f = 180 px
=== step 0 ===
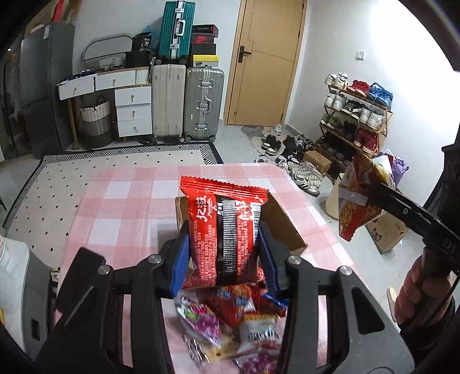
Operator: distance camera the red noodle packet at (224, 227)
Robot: 0.11 metres
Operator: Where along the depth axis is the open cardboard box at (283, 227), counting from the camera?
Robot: 0.39 metres
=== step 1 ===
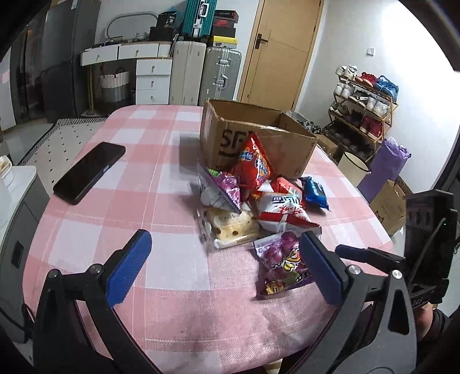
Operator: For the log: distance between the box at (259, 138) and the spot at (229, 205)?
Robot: 0.15 metres
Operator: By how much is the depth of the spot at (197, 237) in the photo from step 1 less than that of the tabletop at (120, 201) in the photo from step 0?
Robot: 0.25 metres
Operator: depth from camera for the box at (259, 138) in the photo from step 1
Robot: 0.33 metres
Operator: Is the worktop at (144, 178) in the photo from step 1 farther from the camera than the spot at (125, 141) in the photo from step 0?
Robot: No
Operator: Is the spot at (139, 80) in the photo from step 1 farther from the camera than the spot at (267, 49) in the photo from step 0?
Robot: No
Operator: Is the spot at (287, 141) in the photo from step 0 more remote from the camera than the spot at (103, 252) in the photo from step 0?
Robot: Yes
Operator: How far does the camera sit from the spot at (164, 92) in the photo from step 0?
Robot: 1.62 metres
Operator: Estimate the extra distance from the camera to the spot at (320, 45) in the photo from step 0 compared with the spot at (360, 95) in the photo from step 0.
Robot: 0.63 metres
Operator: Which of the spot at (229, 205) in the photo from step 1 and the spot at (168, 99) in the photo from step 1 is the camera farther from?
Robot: The spot at (168, 99) in the photo from step 1
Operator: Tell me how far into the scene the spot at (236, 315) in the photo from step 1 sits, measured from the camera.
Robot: 0.18 metres
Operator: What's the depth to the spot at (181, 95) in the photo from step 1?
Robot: 1.85 metres
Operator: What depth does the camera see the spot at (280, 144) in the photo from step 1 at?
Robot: 0.35 metres
